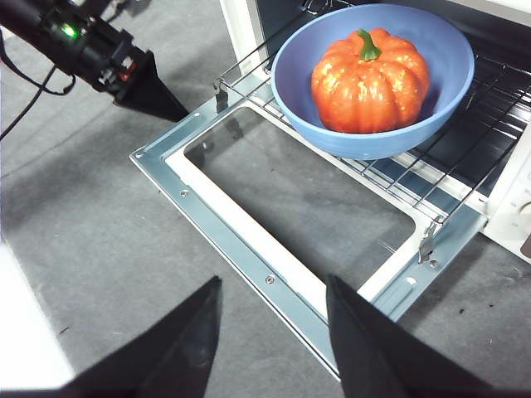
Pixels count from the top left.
Ignoring sideways offset, the orange pumpkin located at (369,79) is ahead of the fingertips along the gripper's axis by six inches.
